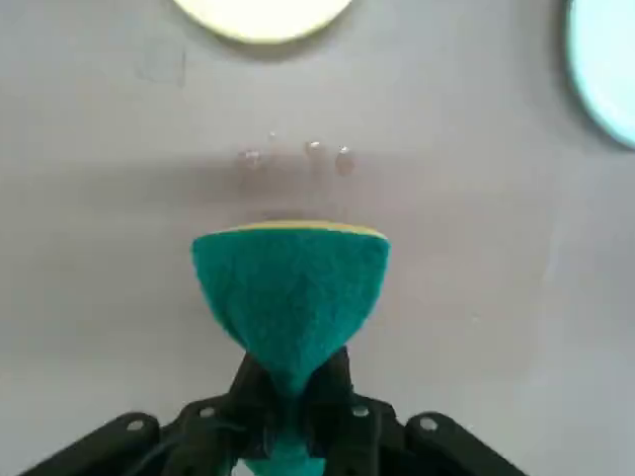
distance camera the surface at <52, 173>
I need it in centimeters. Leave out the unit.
25.6
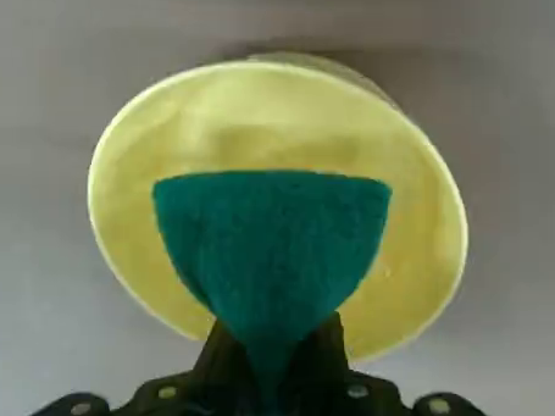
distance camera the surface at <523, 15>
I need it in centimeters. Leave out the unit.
13.7
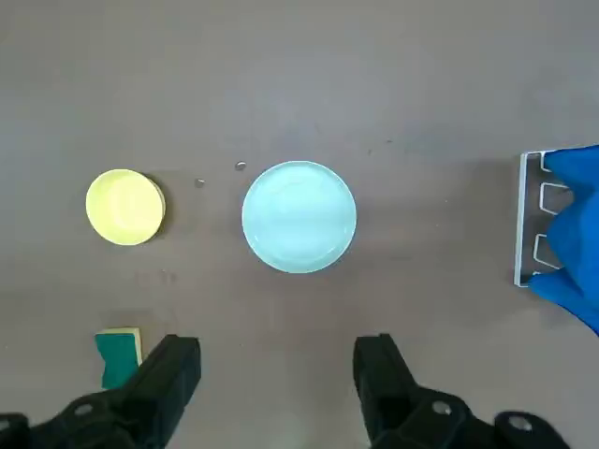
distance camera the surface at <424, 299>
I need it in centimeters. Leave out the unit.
63.0
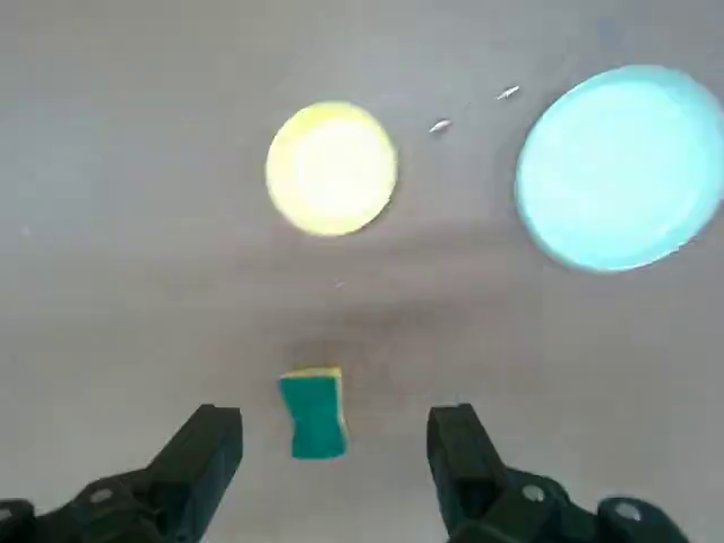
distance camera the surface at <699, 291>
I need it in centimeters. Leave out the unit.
44.0
